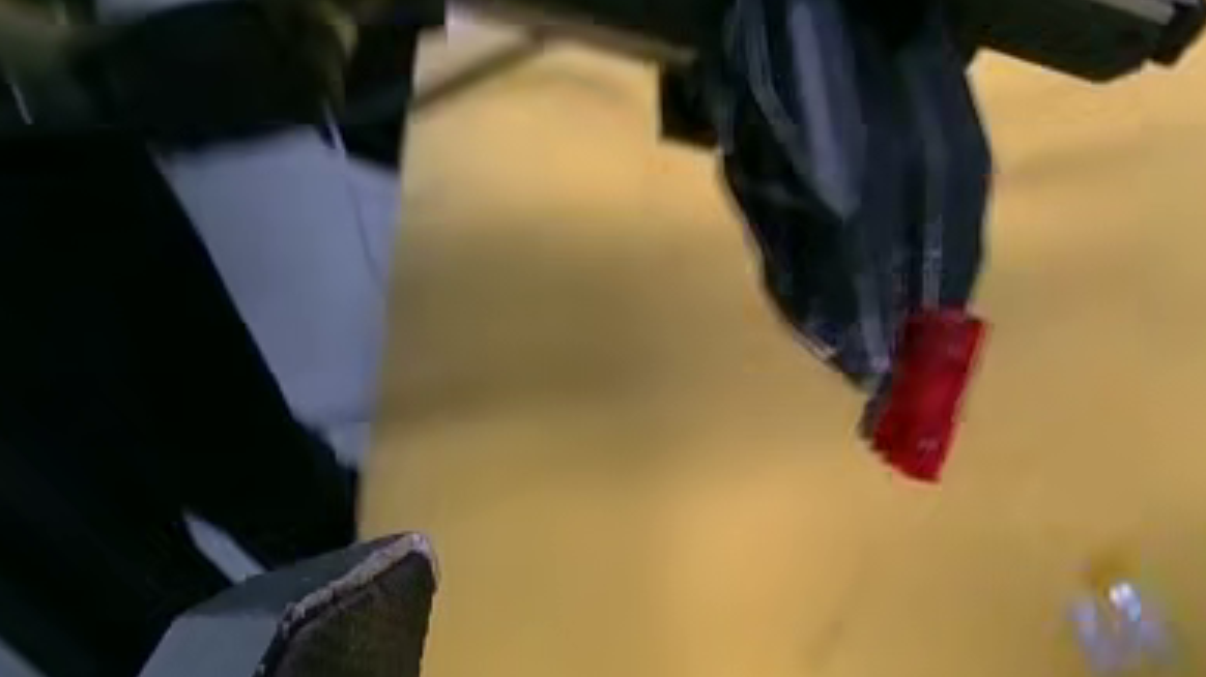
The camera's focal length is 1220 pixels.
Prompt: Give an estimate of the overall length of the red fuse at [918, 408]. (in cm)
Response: 1.9 cm.

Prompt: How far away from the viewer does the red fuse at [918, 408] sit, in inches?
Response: 5.4 in.

